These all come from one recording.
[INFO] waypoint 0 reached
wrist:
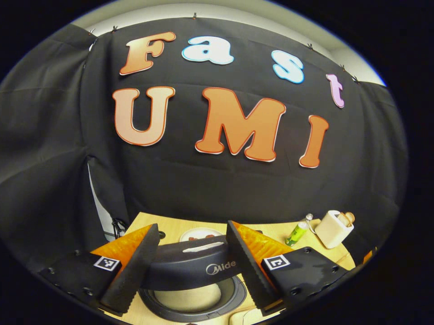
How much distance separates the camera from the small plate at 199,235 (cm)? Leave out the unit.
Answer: 54.4
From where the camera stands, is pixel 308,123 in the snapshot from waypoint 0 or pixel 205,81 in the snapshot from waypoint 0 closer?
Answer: pixel 205,81 in the snapshot from waypoint 0
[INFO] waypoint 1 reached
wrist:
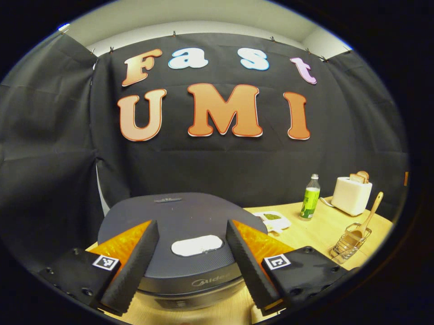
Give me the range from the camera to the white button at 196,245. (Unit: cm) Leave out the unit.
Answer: 12.1
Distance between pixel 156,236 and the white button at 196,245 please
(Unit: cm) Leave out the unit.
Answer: 4.4
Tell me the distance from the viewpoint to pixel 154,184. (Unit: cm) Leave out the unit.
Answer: 71.4
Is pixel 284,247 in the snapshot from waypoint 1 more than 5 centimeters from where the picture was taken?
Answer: yes
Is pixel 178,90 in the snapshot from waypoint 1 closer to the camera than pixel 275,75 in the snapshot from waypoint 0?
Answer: no
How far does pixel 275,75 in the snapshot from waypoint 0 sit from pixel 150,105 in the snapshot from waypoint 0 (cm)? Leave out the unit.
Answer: 58.9
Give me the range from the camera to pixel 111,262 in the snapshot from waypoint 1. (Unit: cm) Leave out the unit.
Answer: 4.9
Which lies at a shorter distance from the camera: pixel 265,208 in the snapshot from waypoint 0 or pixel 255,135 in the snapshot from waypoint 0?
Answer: pixel 255,135 in the snapshot from waypoint 0
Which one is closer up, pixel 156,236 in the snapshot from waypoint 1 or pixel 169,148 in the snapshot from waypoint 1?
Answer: pixel 156,236 in the snapshot from waypoint 1
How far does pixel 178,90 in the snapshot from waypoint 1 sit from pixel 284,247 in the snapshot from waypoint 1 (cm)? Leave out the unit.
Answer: 77.4
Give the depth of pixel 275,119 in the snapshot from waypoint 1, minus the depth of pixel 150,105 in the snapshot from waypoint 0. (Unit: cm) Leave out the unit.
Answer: 15.2
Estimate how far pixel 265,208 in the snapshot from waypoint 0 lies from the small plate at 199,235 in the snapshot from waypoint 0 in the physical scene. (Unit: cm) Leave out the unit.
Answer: 38.2
